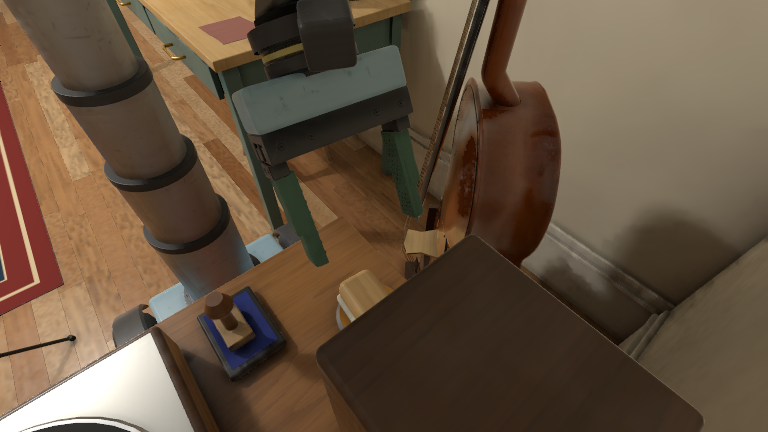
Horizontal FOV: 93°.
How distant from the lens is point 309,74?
22.6 centimetres

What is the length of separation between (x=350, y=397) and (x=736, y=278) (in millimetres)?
940

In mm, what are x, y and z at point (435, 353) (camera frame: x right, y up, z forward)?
(27, -72, 191)

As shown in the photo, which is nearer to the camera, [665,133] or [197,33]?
[665,133]

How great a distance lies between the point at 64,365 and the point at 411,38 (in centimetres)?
158.9

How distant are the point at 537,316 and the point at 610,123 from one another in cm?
93.2

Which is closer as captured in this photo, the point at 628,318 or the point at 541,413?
the point at 541,413

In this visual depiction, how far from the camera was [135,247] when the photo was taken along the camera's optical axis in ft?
4.81

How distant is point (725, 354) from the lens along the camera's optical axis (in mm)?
519

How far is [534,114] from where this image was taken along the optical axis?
578mm

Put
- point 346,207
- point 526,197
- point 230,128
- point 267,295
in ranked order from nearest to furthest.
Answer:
point 267,295, point 526,197, point 346,207, point 230,128

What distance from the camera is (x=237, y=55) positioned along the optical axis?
944mm

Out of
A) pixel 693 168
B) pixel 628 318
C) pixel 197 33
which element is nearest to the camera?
pixel 693 168

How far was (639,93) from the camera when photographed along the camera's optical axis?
85.7cm

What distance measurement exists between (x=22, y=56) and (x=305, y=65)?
346.5 cm

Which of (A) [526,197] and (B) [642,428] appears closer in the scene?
(B) [642,428]

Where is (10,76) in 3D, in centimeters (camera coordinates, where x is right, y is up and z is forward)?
(-236.6, 88.4, 232.0)

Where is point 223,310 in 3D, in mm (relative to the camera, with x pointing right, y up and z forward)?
(-154, -91, 352)

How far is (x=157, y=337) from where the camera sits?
0.35 metres

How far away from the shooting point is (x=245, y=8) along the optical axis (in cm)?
114.4

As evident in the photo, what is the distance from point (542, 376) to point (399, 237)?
4.378 feet

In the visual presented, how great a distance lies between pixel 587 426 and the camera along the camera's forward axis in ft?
0.56

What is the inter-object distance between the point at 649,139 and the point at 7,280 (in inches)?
83.82
